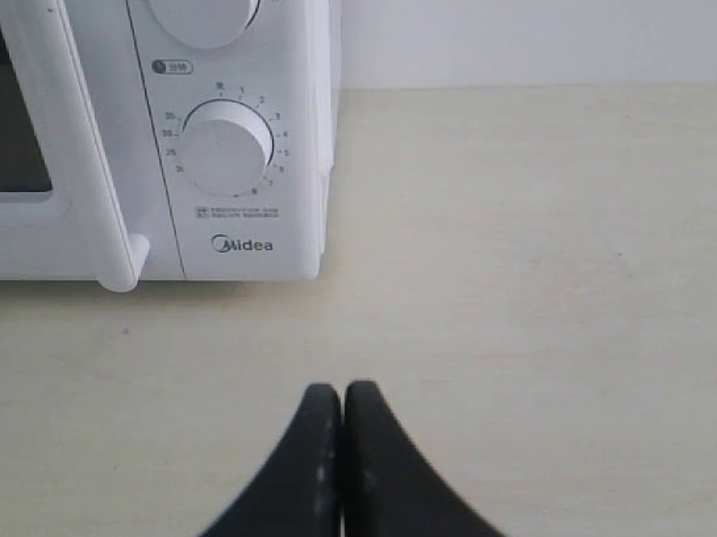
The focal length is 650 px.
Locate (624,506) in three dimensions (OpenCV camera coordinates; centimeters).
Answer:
(11.6, 10.4, 29.1)

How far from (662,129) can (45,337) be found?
1.716ft

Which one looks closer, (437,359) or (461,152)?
(437,359)

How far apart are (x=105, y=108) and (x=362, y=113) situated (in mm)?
337

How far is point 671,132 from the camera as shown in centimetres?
57.9

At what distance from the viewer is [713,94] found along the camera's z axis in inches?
25.33

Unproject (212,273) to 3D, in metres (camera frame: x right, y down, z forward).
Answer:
(-0.087, 0.003, 0.384)

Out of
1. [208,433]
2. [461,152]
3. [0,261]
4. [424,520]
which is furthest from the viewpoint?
[461,152]

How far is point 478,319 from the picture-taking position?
1.272 feet

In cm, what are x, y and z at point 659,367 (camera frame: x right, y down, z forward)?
(16.1, 5.3, 35.6)

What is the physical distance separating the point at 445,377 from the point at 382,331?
1.90 inches

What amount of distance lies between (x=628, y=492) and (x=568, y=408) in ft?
0.161

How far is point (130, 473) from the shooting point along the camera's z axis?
30.5 centimetres

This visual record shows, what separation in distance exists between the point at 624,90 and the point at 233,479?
552 millimetres

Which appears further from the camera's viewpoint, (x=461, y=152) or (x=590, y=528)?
(x=461, y=152)

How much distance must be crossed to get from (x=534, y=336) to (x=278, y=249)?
15.5 cm

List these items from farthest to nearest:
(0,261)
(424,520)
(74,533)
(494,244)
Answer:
1. (494,244)
2. (0,261)
3. (74,533)
4. (424,520)

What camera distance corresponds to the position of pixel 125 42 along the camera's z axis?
296 millimetres

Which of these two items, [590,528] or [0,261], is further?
[0,261]

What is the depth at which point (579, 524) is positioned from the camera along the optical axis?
0.284 meters

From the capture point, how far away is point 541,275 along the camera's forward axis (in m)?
0.420

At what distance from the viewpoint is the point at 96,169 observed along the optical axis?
310 mm

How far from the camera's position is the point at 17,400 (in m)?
0.340
